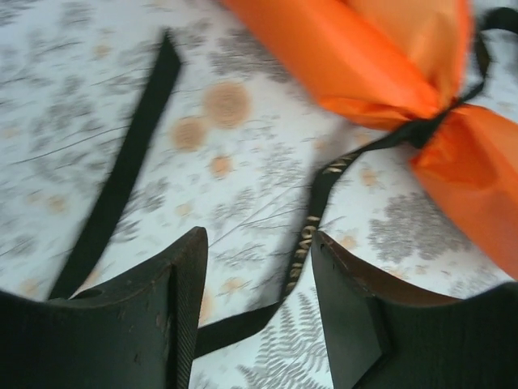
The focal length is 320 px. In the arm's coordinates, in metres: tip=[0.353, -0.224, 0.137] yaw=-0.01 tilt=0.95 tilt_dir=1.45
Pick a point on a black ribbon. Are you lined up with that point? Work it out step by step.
Black ribbon: pixel (225, 332)
Going straight down, the gripper lands at: (238, 226)
Offset right in the image ≈ -0.009 m
Offset up in the image ≈ -0.091 m
Image right, in the arm's axes = (cos(yaw), sin(yaw)) = (cos(-0.01), sin(-0.01)) = (1.000, -0.010)
Image up, in the arm's axes = (-sin(yaw), cos(yaw)) = (0.010, 1.000)
Move = offset right · image right + offset up · image up = -0.009 · (1.000, -0.010) + (-0.091) · (0.010, 1.000) = (-0.010, -0.091) m
New position = tip + move = (0.353, -0.224) + (-0.010, -0.091) = (0.343, -0.315) m
Distance to move = √((-0.010)² + (-0.091)²) = 0.092 m
Lined up (within 0.02 m)? 0.092 ≥ 0.02, so no
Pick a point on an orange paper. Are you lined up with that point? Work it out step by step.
Orange paper: pixel (380, 62)
Going straight down, the gripper lands at: (238, 226)
Offset right in the image ≈ 0.093 m
Offset up in the image ≈ 0.115 m
Image right, in the arm's axes = (cos(yaw), sin(yaw)) = (cos(-0.01), sin(-0.01)) = (1.000, -0.010)
Image up, in the arm's axes = (-sin(yaw), cos(yaw)) = (0.010, 1.000)
Move = offset right · image right + offset up · image up = 0.093 · (1.000, -0.010) + 0.115 · (0.010, 1.000) = (0.094, 0.114) m
New position = tip + move = (0.353, -0.224) + (0.094, 0.114) = (0.447, -0.110) m
Distance to move = √(0.094² + 0.114²) = 0.148 m
Lined up (within 0.02 m)? 0.148 ≥ 0.02, so no
